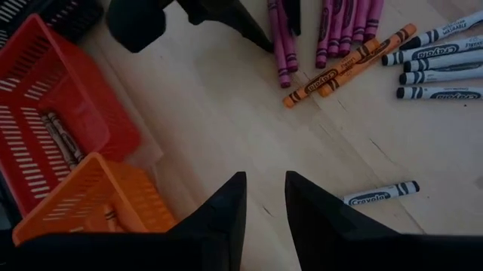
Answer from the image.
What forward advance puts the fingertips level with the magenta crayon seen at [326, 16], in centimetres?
12.8

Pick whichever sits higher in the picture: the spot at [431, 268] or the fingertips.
the fingertips

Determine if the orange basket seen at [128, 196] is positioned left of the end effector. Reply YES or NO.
YES

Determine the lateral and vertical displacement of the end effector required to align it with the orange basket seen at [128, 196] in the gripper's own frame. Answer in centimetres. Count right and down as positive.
(-9.6, 5.1)

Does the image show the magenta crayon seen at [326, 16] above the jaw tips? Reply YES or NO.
YES

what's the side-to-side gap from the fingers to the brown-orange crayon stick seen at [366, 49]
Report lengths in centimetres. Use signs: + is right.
8.3

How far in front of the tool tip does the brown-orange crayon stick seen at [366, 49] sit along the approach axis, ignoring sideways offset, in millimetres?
102

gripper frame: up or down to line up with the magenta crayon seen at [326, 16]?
up

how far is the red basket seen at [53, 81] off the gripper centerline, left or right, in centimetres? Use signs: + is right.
-22.5

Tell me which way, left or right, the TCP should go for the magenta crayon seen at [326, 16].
right

